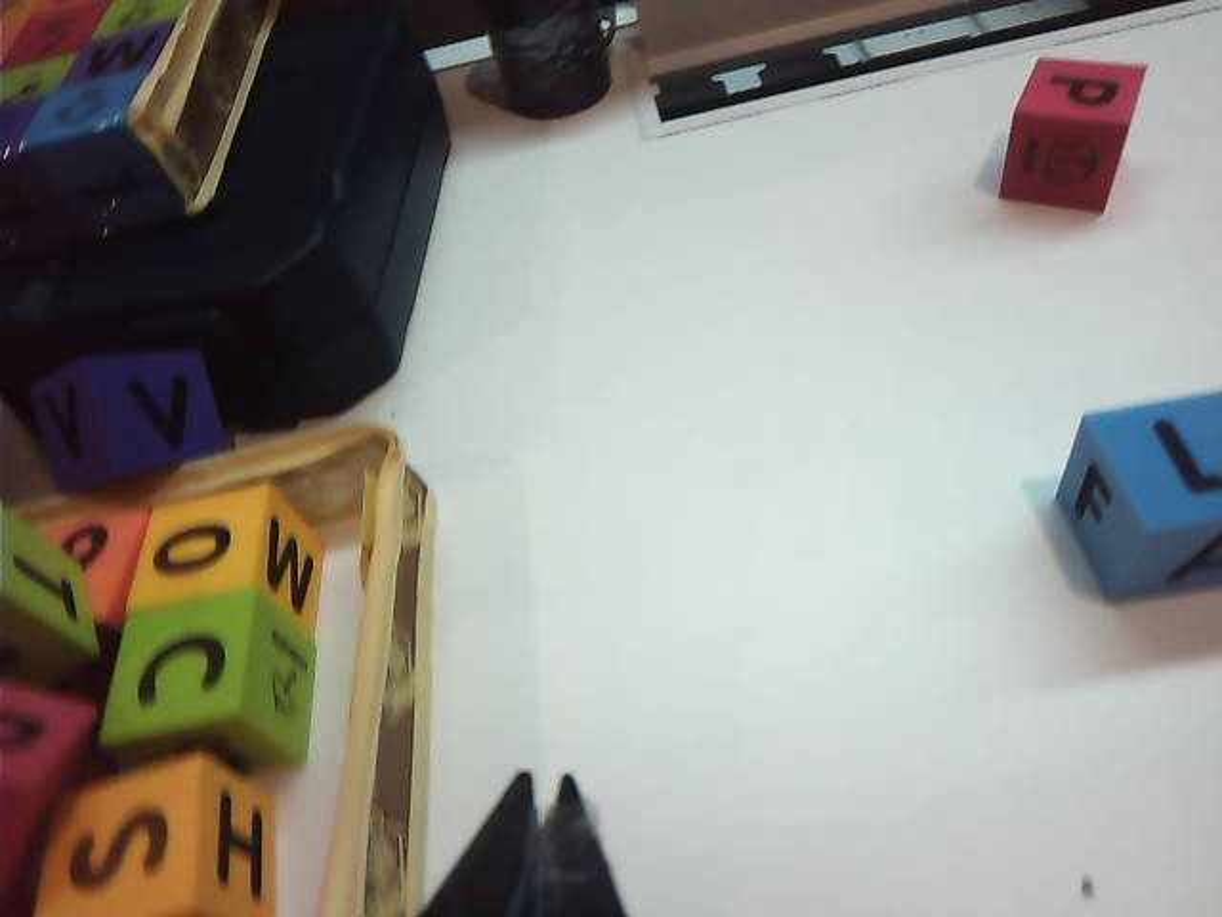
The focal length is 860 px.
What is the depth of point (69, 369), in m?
0.343
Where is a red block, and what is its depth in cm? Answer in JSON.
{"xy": [1075, 109], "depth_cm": 40.0}
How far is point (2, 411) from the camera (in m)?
0.481
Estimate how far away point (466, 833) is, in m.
0.296
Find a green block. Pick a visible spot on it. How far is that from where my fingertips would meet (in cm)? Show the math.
Where the fingertips would meet: pixel (542, 808), depth ≈ 9.5 cm
Green block: pixel (214, 669), depth ≈ 29.5 cm
Ahead = object depth - fingertip depth = 29.5 - 9.5 = 20.0 cm
Right of the fingertips ≈ -13.1 cm
Down from the fingertips ≈ 3.3 cm
Total distance = sqrt(ahead^2 + right^2 + down^2) = sqrt(20.0^2 + (-13.1)^2 + 3.3^2) = 24.1 cm
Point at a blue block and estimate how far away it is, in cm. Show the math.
Pixel: (1138, 495)
Opposite edges: (1138, 405), (1138, 595)
Span in the image = 595 - 405 = 190 px
Real span ≈ 6.4 cm
Depth = focal length * real span / span in the image = 860 * 6.4 / 190 = 29.0 cm
